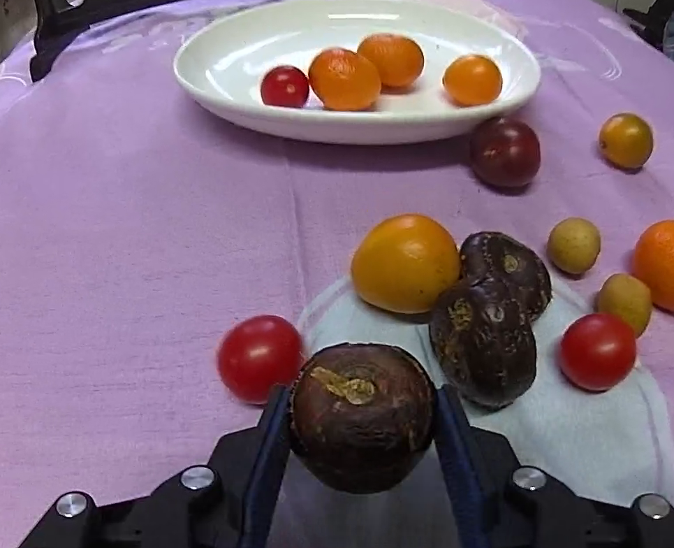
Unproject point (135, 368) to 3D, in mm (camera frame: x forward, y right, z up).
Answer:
(152, -79, -36)

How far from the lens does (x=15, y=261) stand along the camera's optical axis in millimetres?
186

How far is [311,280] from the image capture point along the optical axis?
0.18 m

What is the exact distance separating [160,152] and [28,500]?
200 millimetres

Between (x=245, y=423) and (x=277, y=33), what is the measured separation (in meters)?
0.33

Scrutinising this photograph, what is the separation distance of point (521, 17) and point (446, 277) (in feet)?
1.35

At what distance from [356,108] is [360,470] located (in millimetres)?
202

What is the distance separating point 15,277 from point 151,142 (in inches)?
4.65

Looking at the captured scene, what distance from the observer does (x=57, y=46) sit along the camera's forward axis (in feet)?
1.26

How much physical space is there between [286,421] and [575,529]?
0.07m

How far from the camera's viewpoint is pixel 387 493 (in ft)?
0.41

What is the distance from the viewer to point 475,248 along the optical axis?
16.2 cm

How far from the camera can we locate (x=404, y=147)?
0.773ft

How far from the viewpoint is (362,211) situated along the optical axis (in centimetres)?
20.3

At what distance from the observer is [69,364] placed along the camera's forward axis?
0.15 m

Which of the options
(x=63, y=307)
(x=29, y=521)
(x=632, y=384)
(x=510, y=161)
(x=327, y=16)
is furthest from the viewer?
(x=327, y=16)

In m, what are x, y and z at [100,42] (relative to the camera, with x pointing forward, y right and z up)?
(0.387, -0.274, 0.267)

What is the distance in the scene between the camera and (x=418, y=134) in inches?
8.04

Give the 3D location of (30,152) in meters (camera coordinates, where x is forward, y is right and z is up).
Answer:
(0.250, -0.228, 0.091)

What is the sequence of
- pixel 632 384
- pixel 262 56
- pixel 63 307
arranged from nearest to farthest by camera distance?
pixel 632 384 < pixel 63 307 < pixel 262 56

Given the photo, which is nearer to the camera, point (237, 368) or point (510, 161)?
point (237, 368)

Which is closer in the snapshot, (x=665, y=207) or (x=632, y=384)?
(x=632, y=384)

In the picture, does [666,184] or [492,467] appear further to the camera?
[666,184]
